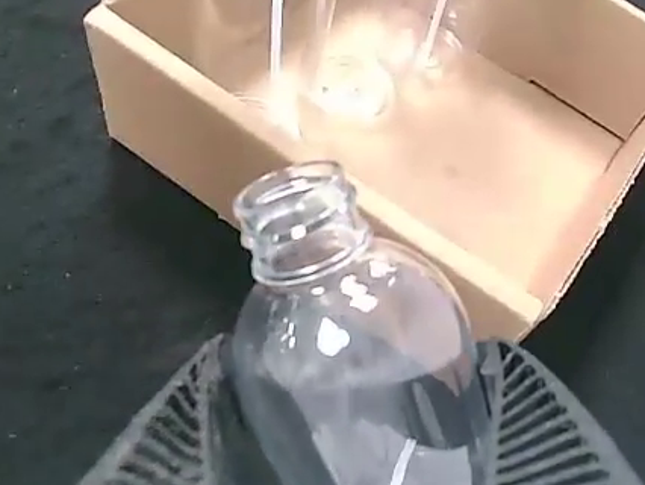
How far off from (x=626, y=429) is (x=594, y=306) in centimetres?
4.4

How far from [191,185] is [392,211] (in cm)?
7.9

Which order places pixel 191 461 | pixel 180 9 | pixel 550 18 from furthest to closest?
pixel 550 18, pixel 180 9, pixel 191 461

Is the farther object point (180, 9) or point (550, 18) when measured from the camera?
point (550, 18)

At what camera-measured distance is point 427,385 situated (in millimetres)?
114

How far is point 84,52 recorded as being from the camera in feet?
0.873

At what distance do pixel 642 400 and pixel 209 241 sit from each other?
0.150 m

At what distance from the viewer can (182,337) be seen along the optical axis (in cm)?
20.8

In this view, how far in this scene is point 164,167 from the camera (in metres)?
0.236

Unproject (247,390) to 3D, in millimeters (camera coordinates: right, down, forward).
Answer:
(-13, 25, 118)

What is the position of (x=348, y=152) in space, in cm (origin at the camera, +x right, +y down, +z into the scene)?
(1.0, -3.4, 25.8)

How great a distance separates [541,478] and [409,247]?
0.319 feet

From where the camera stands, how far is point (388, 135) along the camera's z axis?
26.5 cm

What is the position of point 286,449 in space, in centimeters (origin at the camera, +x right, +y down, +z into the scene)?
(-0.6, 3.5, 11.7)

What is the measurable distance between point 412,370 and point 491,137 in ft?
0.590

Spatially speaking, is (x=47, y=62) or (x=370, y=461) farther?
(x=47, y=62)

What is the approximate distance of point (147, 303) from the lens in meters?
0.212

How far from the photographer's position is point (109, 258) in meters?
0.219

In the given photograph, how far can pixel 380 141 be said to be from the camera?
263mm

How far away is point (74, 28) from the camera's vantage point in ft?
0.896

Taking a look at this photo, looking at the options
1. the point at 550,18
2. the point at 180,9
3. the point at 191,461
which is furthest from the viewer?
the point at 550,18

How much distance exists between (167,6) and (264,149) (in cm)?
6.5

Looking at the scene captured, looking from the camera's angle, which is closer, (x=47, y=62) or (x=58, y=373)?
(x=58, y=373)
